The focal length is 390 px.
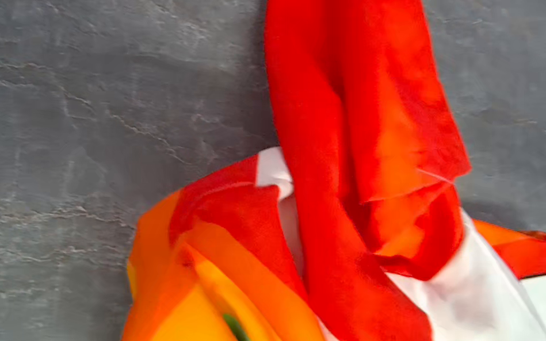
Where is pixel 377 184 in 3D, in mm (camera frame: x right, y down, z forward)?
(55, 7, 208)

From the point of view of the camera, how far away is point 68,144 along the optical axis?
202 mm

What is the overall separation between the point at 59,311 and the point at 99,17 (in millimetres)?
150

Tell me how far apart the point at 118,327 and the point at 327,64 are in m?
0.18

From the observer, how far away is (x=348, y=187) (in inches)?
8.45

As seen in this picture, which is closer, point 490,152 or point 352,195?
point 352,195

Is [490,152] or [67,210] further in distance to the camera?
[490,152]

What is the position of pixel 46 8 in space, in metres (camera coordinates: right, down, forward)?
(-0.121, -0.081, 0.204)

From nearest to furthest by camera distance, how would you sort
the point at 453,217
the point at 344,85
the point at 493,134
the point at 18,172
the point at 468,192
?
the point at 18,172 < the point at 344,85 < the point at 453,217 < the point at 468,192 < the point at 493,134

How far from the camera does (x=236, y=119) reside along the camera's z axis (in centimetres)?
24.7

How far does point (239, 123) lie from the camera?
0.25 metres

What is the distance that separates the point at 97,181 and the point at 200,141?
62 mm

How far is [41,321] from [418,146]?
8.46 inches

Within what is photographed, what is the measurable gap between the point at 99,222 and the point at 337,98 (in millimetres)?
146

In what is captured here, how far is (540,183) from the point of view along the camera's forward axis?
1.265 ft

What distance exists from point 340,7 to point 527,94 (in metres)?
0.26

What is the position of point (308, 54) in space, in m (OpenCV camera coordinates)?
(0.021, -0.064, 0.233)

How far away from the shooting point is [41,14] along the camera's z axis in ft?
0.66

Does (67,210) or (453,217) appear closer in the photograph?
(67,210)

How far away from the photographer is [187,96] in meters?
0.23

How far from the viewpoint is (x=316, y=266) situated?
0.550 ft

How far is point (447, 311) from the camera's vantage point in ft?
0.77

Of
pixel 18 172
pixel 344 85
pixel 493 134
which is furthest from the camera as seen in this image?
pixel 493 134
